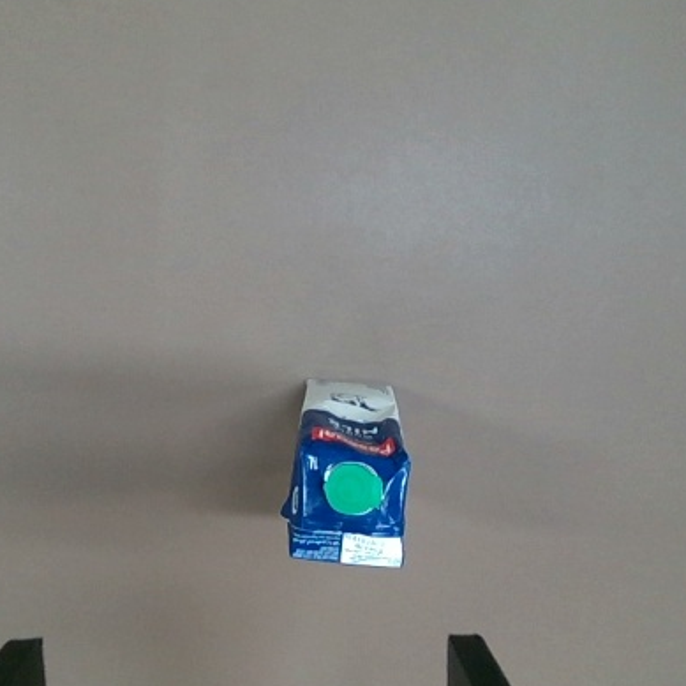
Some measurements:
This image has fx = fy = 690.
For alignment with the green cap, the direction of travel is right.
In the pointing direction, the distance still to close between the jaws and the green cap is ten inches.
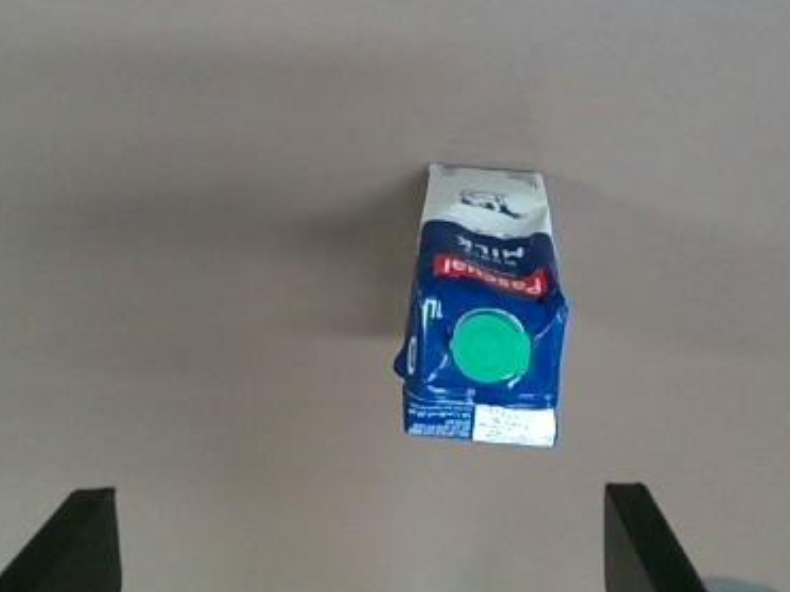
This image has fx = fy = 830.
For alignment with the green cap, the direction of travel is right.
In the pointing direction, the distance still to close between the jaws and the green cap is eight inches.
